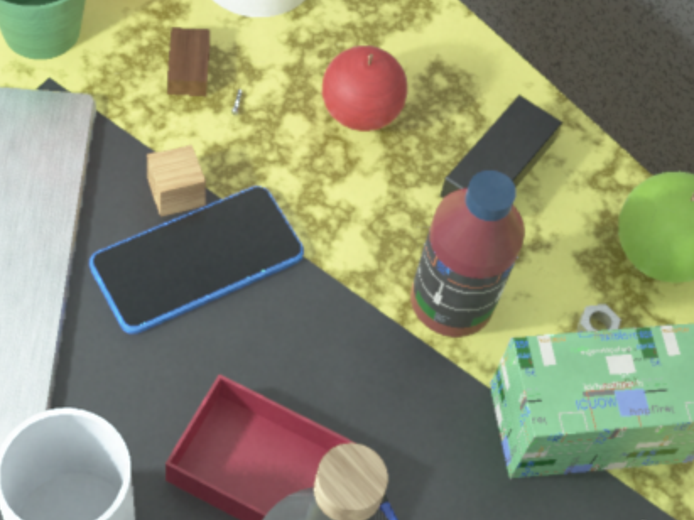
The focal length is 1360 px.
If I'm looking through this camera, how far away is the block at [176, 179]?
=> approximately 96.3 cm
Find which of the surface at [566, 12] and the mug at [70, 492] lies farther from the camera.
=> the surface at [566, 12]
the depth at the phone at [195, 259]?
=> approximately 96.1 cm
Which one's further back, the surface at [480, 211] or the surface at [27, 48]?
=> the surface at [27, 48]
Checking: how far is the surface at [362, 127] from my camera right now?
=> approximately 101.4 cm
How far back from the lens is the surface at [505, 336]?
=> approximately 96.7 cm
